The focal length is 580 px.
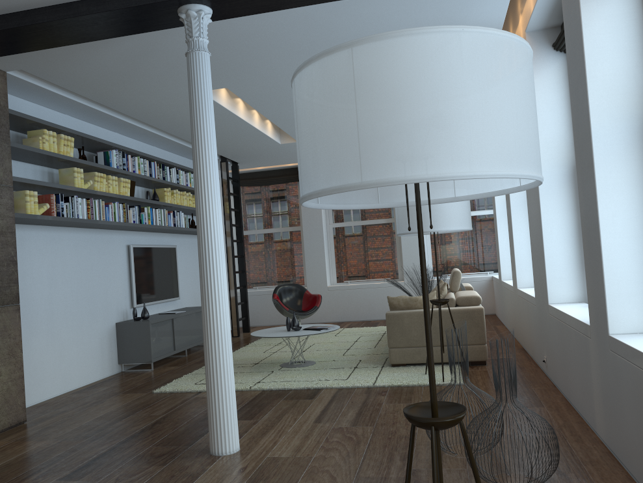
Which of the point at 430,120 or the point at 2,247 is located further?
the point at 2,247

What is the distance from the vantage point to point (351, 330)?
30.4 feet

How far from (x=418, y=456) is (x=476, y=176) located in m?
2.46

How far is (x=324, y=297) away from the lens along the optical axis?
424 inches

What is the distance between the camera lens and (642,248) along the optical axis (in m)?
3.07

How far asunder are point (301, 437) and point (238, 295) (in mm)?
7346

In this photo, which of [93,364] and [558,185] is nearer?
[558,185]

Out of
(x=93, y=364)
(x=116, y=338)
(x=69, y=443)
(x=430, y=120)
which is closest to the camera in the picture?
(x=430, y=120)

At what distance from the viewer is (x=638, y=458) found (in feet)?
9.03

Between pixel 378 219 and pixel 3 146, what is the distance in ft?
23.5

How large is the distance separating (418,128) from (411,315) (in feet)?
15.7

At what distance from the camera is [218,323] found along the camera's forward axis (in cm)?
368

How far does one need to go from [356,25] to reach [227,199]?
18.3 ft

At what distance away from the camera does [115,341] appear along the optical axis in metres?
6.98

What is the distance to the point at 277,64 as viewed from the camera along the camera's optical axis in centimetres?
529

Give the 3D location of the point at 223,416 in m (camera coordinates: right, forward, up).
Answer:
(-0.62, 3.66, -1.11)

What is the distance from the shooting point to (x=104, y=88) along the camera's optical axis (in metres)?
5.59

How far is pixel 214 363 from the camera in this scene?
367cm

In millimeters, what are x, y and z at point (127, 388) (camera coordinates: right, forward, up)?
(-2010, 5977, -1527)

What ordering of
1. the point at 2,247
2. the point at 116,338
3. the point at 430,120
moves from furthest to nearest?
1. the point at 116,338
2. the point at 2,247
3. the point at 430,120

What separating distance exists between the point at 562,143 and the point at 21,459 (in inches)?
187

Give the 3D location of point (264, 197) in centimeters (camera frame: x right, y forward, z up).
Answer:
(-112, 1141, 87)

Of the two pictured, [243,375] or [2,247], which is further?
[243,375]
